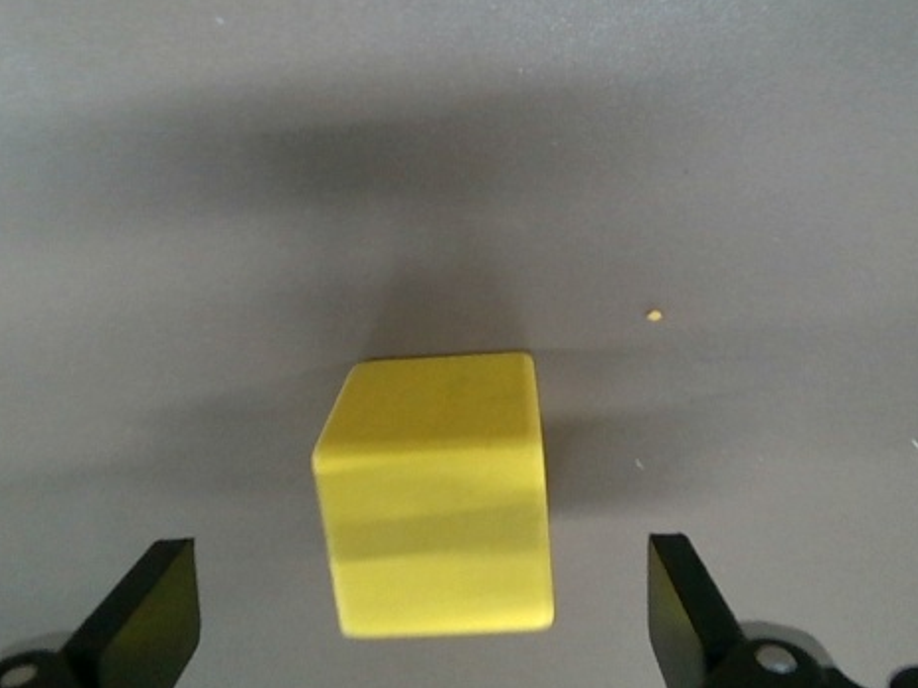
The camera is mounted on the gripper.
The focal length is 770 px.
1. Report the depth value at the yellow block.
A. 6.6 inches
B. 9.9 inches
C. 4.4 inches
A
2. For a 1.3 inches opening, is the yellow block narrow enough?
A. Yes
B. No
B
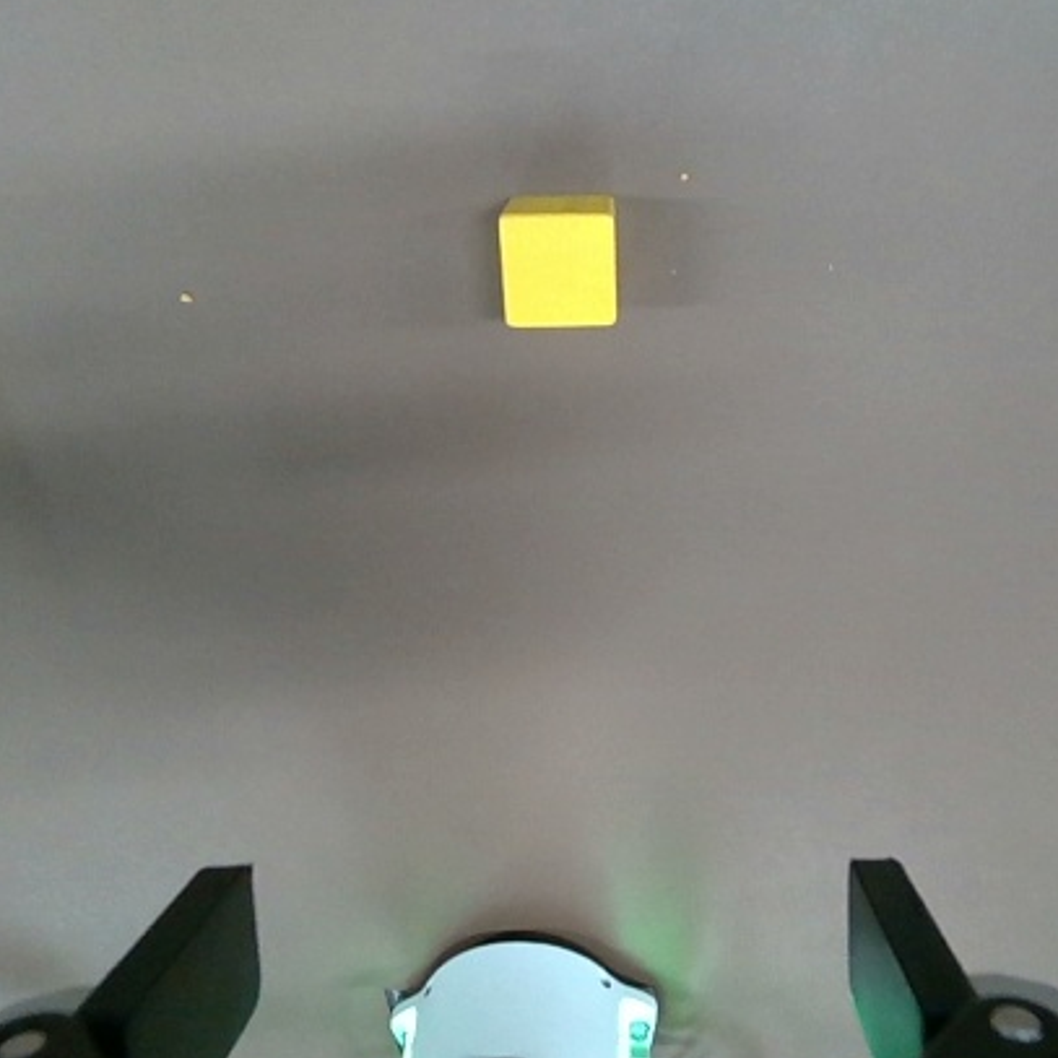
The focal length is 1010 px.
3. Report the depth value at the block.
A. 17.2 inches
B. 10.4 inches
A
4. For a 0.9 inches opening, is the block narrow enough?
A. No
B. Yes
A
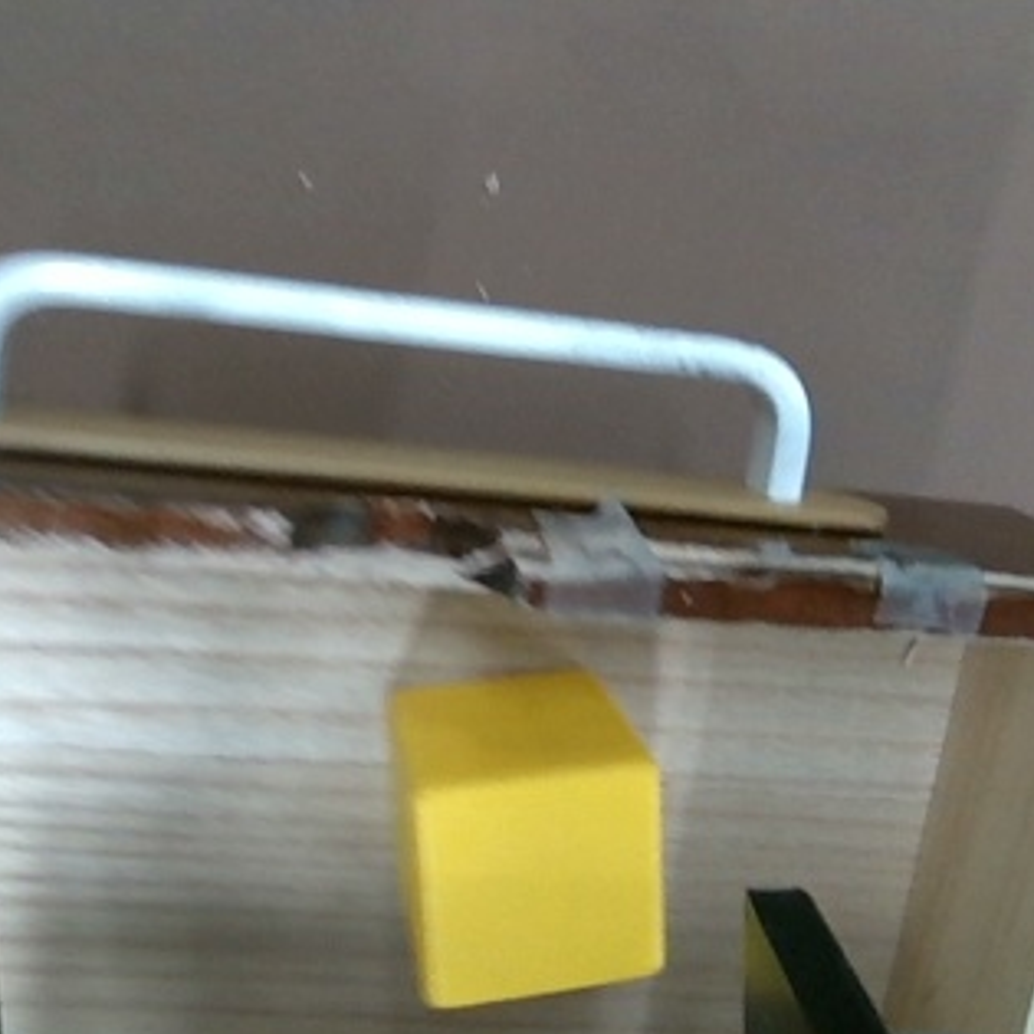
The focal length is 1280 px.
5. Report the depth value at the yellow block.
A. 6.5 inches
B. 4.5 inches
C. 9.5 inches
C
